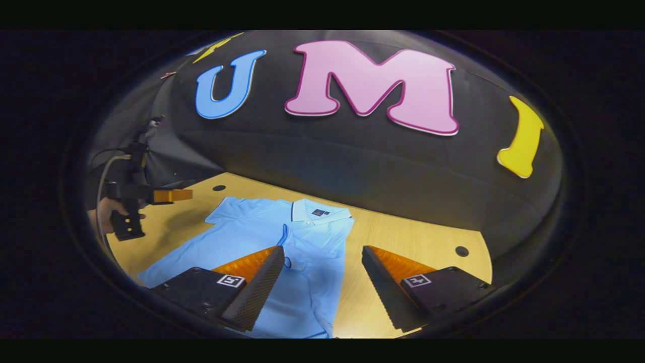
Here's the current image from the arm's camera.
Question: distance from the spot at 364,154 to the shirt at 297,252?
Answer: roughly 297 mm

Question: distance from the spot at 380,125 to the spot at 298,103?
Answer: roughly 199 mm

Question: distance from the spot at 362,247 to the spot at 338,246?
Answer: roughly 58 mm

